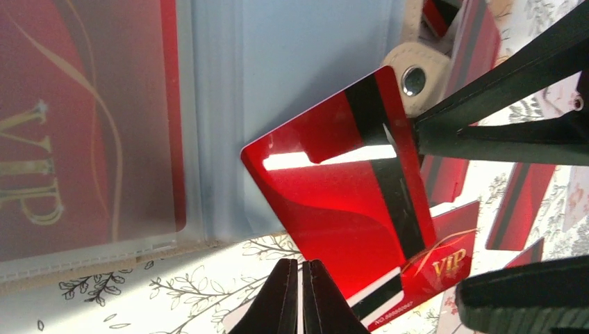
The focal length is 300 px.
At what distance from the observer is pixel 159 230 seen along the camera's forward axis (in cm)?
8.6

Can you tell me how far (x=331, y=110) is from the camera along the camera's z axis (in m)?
0.09

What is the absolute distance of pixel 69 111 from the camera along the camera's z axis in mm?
69

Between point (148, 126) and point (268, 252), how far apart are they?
0.06 metres

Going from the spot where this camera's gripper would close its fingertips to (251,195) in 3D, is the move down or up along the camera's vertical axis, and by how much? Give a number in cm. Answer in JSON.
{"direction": "up", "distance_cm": 2.5}

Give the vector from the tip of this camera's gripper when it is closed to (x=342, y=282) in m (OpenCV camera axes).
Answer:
(0.017, 0.013, 0.027)

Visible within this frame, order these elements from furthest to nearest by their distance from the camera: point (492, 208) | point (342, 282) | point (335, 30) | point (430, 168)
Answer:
1. point (492, 208)
2. point (430, 168)
3. point (342, 282)
4. point (335, 30)

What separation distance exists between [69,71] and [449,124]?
4.34 inches

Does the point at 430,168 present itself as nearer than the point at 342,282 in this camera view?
No

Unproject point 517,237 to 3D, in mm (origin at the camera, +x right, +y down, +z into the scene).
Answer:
(157, 51, 211)

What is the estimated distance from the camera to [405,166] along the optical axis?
108mm

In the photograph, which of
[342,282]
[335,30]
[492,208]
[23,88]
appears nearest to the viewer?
[23,88]

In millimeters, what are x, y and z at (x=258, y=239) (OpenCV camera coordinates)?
(-14, 27, 111)

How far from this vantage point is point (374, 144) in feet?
0.33

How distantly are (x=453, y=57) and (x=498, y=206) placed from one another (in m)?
0.11

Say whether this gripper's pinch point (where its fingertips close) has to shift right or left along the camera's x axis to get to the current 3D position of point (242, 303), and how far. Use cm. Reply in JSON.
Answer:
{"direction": "left", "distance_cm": 2.2}

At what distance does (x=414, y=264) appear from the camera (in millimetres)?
160

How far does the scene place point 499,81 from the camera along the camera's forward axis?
0.09 metres

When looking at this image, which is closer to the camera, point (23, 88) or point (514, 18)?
point (23, 88)

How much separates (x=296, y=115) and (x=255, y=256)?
0.06m

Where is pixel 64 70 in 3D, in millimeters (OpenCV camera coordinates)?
(-52, -21, 67)

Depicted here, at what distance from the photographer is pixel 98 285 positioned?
3.48 inches

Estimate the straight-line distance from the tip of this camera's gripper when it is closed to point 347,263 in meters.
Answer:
0.03

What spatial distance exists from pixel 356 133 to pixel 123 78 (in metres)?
0.07

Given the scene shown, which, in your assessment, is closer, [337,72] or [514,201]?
[337,72]

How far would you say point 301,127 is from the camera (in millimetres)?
89

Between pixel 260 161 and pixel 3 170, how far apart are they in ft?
0.20
